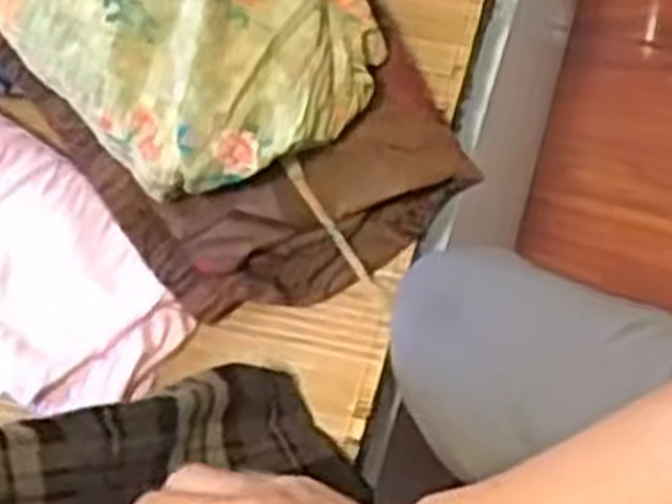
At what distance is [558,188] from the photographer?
1.145 meters

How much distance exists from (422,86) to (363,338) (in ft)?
0.540

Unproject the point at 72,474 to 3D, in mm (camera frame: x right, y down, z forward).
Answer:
(-109, 95, 549)

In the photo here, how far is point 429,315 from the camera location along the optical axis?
0.672m

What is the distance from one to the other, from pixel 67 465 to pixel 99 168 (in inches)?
9.83

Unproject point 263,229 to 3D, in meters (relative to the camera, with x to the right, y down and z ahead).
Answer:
(-0.040, -0.014, 0.697)

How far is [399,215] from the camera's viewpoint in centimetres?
71.3

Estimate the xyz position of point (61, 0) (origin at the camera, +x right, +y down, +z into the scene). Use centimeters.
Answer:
(-15.0, -14.3, 67.7)

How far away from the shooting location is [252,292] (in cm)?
70.6

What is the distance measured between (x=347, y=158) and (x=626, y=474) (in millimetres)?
324

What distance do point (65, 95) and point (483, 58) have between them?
27.0 centimetres

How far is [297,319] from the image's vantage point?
0.716 m

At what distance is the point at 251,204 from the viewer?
703mm

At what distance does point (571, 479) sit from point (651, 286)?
680 mm

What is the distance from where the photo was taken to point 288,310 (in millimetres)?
715

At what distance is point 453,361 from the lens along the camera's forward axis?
64.9 cm

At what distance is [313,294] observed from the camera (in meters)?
0.717
